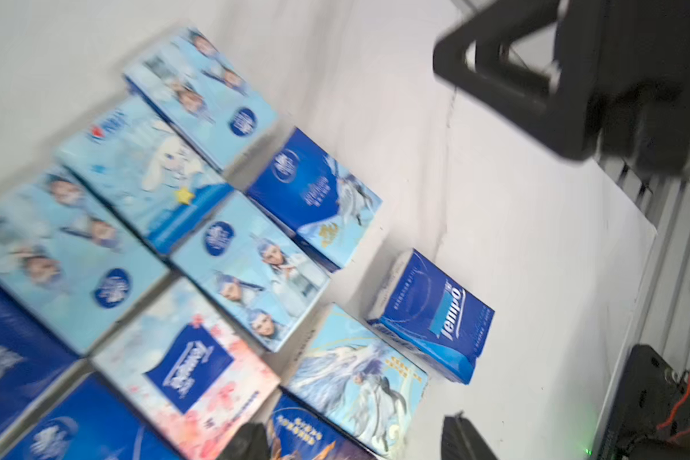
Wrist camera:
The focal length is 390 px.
Question: The pocket tissues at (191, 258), left of the hand or right of it?
Answer: My answer: left.

Question: Tell me whether the jaws would still fall short of the pocket tissues once pushed 5 cm along their axis.
Answer: yes

